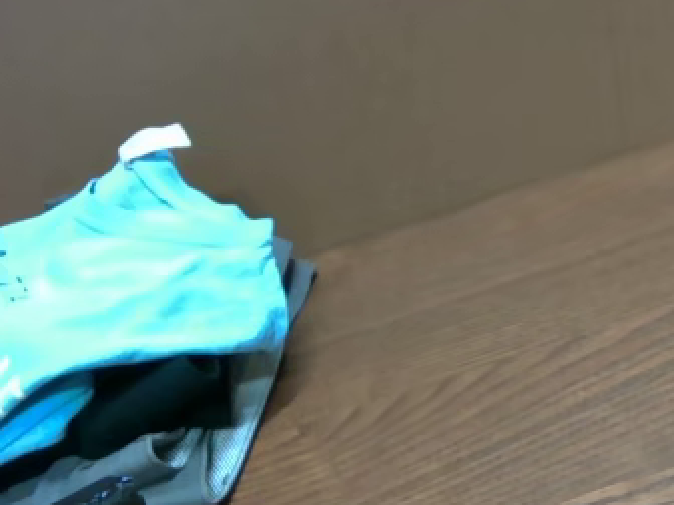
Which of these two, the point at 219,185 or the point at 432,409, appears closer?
the point at 432,409

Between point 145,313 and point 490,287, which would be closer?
point 145,313

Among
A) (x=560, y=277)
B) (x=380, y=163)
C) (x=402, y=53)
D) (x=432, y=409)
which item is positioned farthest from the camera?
(x=380, y=163)

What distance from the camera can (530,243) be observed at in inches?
19.81

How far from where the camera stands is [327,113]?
57.8 centimetres

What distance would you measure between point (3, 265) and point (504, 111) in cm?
39.9

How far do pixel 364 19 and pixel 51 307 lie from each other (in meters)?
0.319

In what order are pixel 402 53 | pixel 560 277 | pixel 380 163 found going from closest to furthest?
pixel 560 277 < pixel 402 53 < pixel 380 163

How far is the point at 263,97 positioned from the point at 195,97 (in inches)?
2.16

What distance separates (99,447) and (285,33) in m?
0.343

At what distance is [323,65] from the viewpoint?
56.0 cm

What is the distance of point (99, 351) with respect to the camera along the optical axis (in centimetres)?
37.5

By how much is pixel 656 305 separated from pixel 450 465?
165mm

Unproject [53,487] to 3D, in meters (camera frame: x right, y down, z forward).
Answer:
(-0.150, 0.127, 0.376)

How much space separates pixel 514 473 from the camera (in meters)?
0.308

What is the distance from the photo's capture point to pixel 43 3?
543 millimetres

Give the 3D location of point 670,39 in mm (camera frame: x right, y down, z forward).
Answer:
(294, -191, 541)

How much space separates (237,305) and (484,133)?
0.959 feet

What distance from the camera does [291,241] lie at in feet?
2.080

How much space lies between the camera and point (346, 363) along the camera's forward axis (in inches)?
17.84

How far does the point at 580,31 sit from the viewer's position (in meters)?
0.541

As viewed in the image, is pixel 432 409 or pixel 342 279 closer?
pixel 432 409

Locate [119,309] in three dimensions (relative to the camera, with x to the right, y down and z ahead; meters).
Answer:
(-0.121, 0.033, 0.397)
